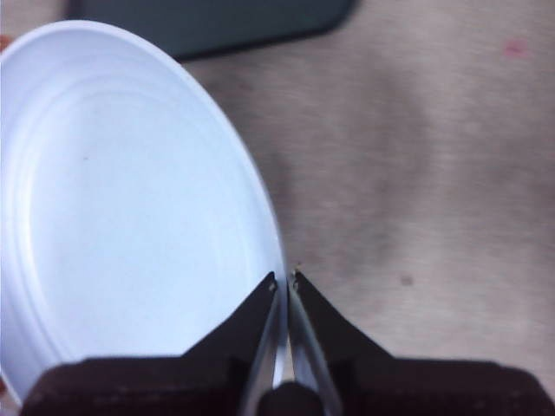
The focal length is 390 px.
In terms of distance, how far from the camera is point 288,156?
254mm

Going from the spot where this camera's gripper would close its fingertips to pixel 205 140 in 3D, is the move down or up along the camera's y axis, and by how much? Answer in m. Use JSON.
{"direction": "up", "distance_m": 0.056}

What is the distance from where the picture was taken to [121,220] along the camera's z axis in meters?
0.189

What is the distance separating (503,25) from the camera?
212mm

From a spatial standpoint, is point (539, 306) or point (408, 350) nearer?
point (539, 306)

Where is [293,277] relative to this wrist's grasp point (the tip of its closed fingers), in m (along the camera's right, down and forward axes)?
(0.002, -0.007, 0.000)

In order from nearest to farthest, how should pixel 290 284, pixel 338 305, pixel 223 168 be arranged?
pixel 290 284, pixel 223 168, pixel 338 305

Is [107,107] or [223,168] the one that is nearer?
[223,168]

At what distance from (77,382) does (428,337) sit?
0.191 metres

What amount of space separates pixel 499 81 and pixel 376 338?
0.506 feet

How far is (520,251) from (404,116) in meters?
0.094

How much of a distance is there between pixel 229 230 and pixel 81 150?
8.9 cm

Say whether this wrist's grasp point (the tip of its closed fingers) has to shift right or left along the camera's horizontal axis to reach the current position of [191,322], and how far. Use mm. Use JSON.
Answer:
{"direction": "left", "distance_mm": 43}

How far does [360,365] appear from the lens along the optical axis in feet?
0.189

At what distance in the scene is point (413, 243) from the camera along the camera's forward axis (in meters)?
0.217

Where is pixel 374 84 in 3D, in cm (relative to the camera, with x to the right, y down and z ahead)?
(5.4, -7.4, 23.7)

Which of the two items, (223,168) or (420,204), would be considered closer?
(223,168)

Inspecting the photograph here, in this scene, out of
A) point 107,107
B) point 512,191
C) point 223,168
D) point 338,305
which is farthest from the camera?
point 338,305

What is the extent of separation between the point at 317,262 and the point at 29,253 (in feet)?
0.532

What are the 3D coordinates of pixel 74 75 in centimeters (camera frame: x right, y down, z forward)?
(-9.3, -5.8, 17.4)

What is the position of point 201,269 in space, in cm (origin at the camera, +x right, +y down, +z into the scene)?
(-3.6, 2.8, 17.2)

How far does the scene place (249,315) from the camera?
0.098 metres

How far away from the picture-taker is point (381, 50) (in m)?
0.238

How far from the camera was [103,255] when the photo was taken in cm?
19.7

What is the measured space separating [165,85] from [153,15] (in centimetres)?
20.0

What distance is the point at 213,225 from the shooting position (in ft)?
0.544

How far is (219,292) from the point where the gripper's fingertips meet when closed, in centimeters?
5.4
